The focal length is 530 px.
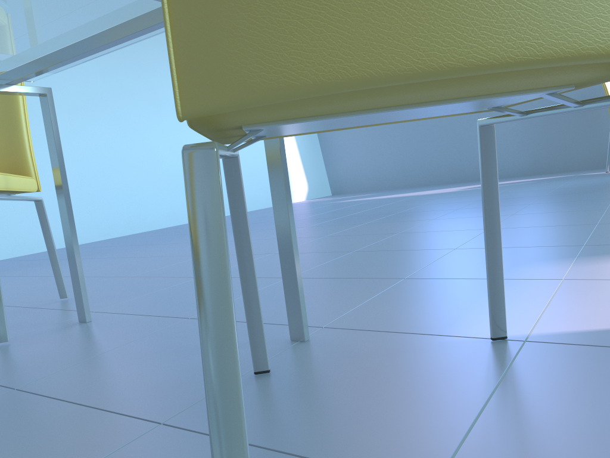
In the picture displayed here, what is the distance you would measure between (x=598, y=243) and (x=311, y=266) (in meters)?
0.80

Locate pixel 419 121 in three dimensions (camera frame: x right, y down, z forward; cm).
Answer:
(117, -109, 540)

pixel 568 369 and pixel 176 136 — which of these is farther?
pixel 176 136

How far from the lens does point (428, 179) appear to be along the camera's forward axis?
5447 mm

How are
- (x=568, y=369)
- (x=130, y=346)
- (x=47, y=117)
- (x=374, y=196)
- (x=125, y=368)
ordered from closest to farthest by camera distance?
(x=568, y=369)
(x=125, y=368)
(x=130, y=346)
(x=47, y=117)
(x=374, y=196)

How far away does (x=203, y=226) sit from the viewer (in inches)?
13.6

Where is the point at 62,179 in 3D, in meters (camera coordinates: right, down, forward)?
(-0.56, -0.11, 1.23)

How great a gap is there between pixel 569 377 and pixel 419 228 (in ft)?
5.22

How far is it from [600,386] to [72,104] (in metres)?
3.74

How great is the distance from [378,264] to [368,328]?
599 millimetres

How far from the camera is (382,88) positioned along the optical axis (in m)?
0.37

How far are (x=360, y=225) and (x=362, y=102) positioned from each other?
2241mm

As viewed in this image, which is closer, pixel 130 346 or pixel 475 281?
pixel 130 346

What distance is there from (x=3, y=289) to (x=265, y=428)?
1747 mm

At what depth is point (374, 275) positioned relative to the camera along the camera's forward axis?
54.4 inches

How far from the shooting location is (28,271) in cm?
245

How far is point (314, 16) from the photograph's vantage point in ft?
1.08

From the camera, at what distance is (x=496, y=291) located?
2.56 ft

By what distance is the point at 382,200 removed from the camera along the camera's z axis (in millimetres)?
4141

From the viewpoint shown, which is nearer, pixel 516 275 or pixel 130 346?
pixel 130 346

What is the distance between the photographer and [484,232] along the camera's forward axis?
77 cm

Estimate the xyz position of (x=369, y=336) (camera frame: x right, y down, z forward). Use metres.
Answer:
(0.11, 0.18, 0.89)

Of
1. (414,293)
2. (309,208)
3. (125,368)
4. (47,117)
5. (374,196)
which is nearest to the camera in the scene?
(125,368)
